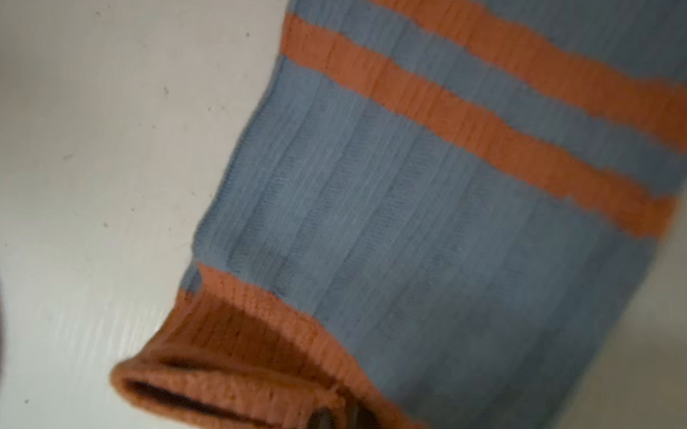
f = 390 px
Is it the spot at pixel <168, 297> or the orange cuff located at <228, 356> that's closer to the camera? Reply in plain English. -> The orange cuff located at <228, 356> is closest.
Camera-to-spot at pixel <442, 16> range? A rough figure will do. Reply in plain English. -> I'd estimate 9 cm.
Measure the spot at pixel <641, 117> to the spot at pixel <613, 421>, straight line. A rough figure will do. Reply in plain English. -> Straight line: 6 cm.
What's the camera's distance to the spot at pixel <396, 176>? A rough figure will do. Reply in plain English. -> Looks like 9 cm.
is the spot at pixel <247, 324> behind the spot at pixel <641, 117> depth-wise -> Yep
